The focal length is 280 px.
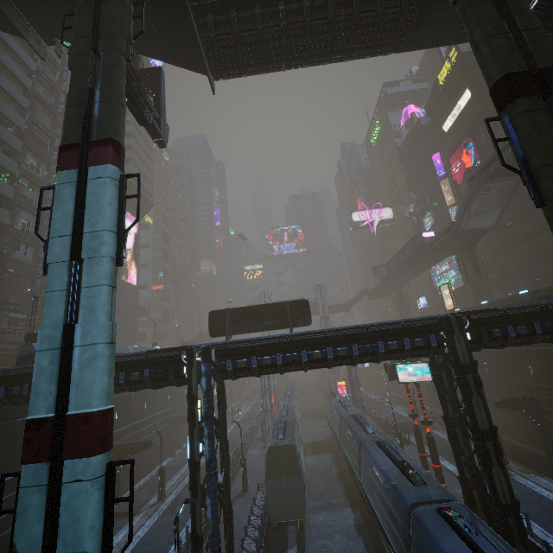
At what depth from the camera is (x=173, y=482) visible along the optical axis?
28156 mm

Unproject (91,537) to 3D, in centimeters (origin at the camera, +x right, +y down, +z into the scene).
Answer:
(-453, 637, 676)

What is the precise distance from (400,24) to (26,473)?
24.7 m

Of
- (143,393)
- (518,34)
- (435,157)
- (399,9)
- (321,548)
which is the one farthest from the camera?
(435,157)

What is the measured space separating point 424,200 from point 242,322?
55.2 m

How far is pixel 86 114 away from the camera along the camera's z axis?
10.1 meters

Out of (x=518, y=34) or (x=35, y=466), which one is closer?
(x=35, y=466)

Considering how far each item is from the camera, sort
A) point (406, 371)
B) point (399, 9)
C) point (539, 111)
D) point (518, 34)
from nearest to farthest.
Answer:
1. point (539, 111)
2. point (518, 34)
3. point (399, 9)
4. point (406, 371)

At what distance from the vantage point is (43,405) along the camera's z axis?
24.9 ft

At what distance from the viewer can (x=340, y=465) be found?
30.1 meters

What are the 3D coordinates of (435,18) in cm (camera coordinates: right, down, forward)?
(945, -1538, 1648)

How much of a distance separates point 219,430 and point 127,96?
1792 cm

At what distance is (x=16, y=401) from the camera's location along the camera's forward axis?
15266mm

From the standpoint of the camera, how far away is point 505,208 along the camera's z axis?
3300cm

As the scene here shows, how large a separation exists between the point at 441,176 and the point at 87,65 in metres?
59.0

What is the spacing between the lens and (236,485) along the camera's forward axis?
25812 millimetres

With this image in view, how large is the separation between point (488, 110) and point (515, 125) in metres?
42.5

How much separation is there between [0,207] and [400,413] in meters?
58.2

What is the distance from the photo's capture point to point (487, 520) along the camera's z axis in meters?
14.3

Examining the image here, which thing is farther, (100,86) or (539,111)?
(100,86)

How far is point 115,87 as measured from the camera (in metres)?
10.6

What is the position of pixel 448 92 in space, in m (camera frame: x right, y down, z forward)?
(29.59, -31.52, 47.47)

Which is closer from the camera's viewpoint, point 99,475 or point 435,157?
point 99,475
